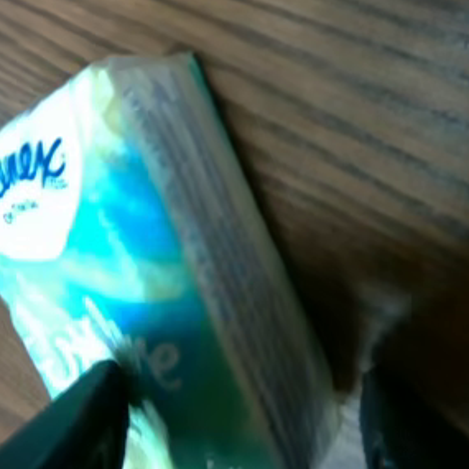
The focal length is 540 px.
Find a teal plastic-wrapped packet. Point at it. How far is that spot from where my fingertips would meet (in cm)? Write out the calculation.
Where the fingertips would meet: pixel (247, 389), depth ≈ 9.5 cm
Teal plastic-wrapped packet: pixel (101, 209), depth ≈ 7.6 cm
Ahead = object depth - fingertip depth = 7.6 - 9.5 = -1.9 cm
Right of the fingertips ≈ -2.1 cm
Down from the fingertips ≈ -3.3 cm
Total distance = sqrt(ahead^2 + right^2 + down^2) = sqrt((-1.9)^2 + (-2.1)^2 + (-3.3)^2) = 4.3 cm
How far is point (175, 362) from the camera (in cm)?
7.9
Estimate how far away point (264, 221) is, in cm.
9.7
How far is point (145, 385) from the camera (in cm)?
8.3
